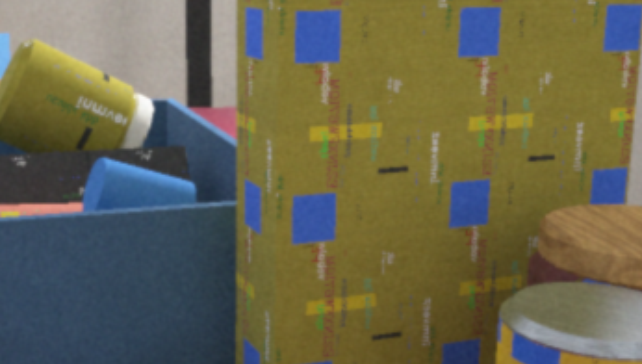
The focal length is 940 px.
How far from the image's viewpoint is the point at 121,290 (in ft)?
1.54

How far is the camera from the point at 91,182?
0.56 m

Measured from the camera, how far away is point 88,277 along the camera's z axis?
46.0cm

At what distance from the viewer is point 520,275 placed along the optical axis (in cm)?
48.2

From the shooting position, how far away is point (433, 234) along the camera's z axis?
455 millimetres
